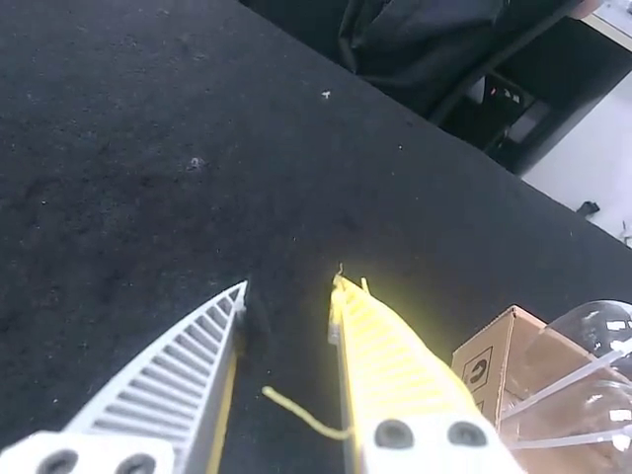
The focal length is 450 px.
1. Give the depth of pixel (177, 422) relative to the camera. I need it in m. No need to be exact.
0.08 meters
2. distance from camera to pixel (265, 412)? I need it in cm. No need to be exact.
24 centimeters
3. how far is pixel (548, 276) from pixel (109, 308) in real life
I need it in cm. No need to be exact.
35 centimeters
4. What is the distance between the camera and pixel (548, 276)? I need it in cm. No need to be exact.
39 centimeters
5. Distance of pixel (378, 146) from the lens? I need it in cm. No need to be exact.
43 centimeters
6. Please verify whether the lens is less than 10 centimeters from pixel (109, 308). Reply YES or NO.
NO
